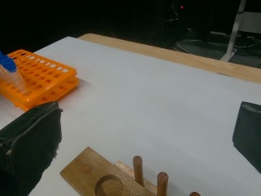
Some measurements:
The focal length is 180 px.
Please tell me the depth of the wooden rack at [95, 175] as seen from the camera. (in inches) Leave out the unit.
6.0
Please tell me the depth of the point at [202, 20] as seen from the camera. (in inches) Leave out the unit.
65.2
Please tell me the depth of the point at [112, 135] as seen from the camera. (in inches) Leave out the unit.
11.5
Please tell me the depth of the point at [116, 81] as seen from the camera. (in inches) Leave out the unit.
16.2
